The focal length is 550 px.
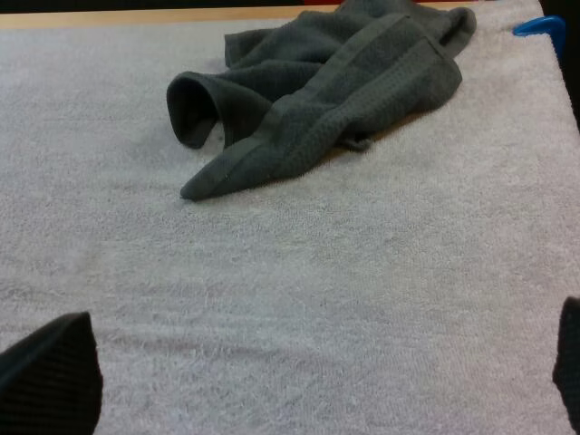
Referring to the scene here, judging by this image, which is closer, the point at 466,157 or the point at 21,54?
the point at 466,157

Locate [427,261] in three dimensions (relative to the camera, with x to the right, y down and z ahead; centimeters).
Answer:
(9.5, 2.6, 40.4)

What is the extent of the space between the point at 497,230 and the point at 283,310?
172 mm

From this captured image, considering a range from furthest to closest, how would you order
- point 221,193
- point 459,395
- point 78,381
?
point 221,193
point 459,395
point 78,381

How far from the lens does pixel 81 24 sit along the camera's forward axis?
2.378 ft

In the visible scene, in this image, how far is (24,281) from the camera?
17.03 inches

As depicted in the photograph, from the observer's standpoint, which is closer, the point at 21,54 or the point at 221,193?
the point at 221,193

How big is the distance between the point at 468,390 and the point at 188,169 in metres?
0.303

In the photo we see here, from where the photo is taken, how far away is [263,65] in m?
0.528

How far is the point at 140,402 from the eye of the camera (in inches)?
13.91

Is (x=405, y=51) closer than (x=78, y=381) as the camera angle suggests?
No

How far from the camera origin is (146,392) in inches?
14.08

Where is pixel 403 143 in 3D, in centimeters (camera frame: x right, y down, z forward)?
(9.6, -7.4, 49.6)

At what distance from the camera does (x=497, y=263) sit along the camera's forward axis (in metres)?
0.396

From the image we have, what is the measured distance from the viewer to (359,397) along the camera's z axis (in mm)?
340

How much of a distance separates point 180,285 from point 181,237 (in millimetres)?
48

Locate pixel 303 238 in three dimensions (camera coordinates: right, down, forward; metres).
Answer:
(0.005, 0.010, 0.431)

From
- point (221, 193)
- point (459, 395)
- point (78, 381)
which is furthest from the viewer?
point (221, 193)

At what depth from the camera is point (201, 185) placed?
46.6cm

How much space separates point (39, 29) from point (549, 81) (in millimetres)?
621

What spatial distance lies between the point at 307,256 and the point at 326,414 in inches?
4.88

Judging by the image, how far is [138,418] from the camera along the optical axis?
346mm

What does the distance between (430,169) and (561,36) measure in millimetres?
269
